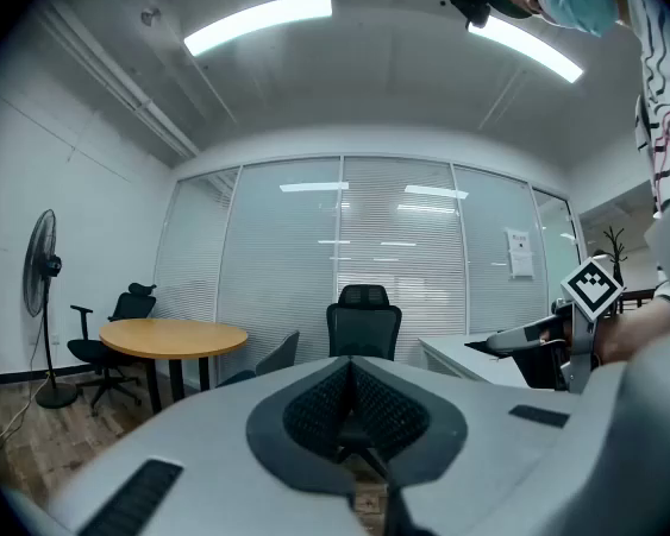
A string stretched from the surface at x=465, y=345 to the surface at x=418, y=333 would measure 39 centimeters.
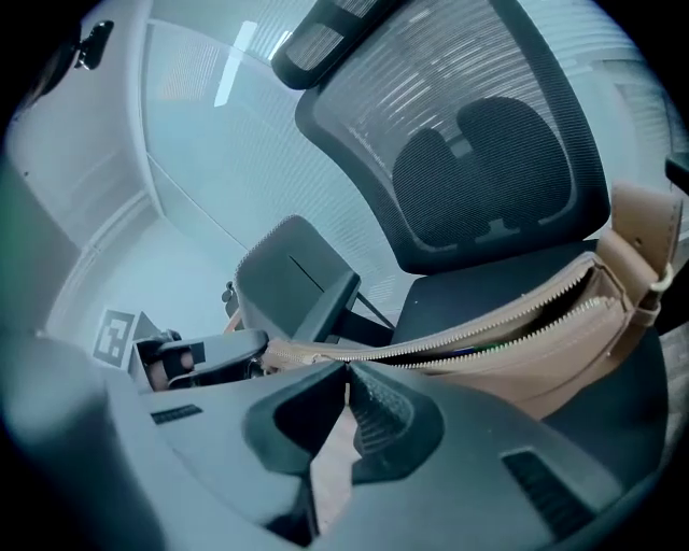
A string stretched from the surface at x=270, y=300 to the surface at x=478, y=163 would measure 51 centimeters.
